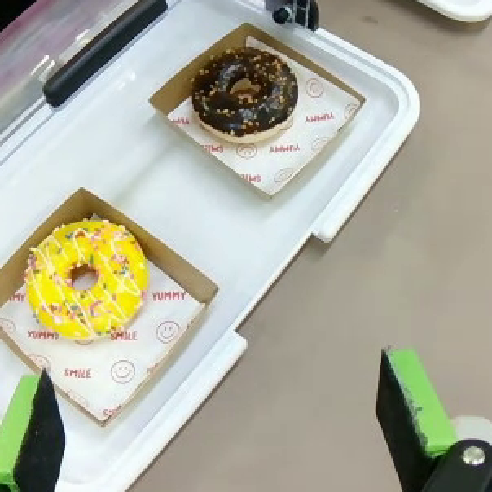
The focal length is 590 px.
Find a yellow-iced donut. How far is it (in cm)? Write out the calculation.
Position in the image: (80, 250)
Edges: (26, 280), (147, 280)
Apparent size = 147 - 26 = 121 px
Physical size ≈ 9.2 cm
Distance = focal length × physical size / apparent size = 590 × 9.2 / 121 = 44.9 cm
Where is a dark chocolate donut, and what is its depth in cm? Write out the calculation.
Position in the image: (240, 113)
Edges: (193, 92), (297, 92)
Apparent size = 297 - 193 = 104 px
Physical size ≈ 9.0 cm
Distance = focal length × physical size / apparent size = 590 × 9.0 / 104 = 51.1 cm
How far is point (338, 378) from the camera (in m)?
0.416
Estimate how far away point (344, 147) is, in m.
0.499
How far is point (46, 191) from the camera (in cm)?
50.0
